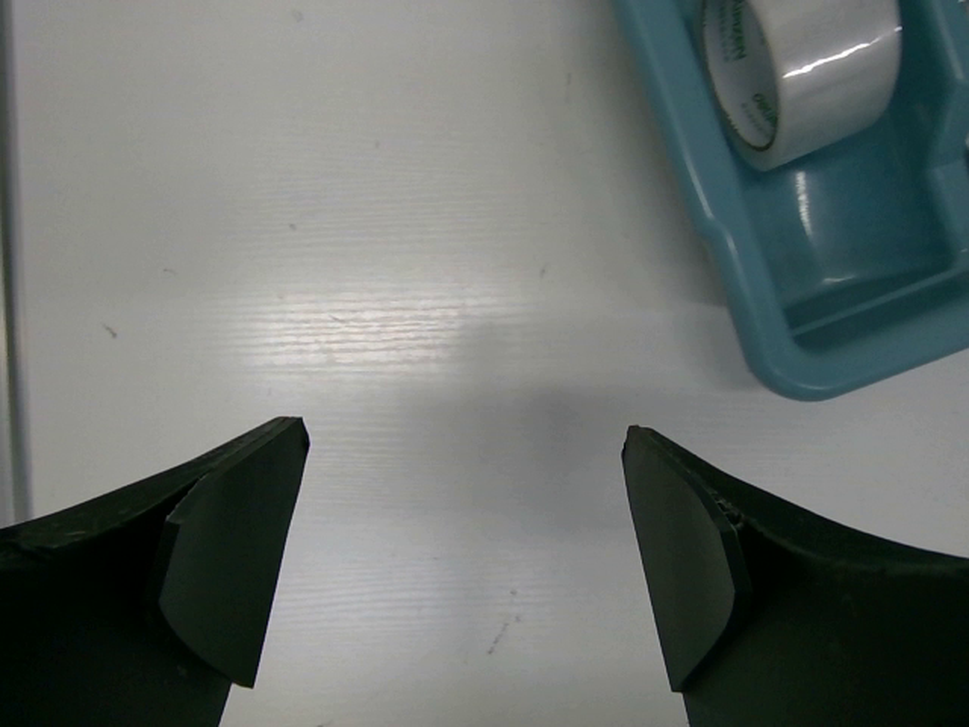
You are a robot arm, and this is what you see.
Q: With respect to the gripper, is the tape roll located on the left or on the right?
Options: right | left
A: right
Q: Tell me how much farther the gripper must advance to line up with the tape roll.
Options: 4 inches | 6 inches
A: 6 inches
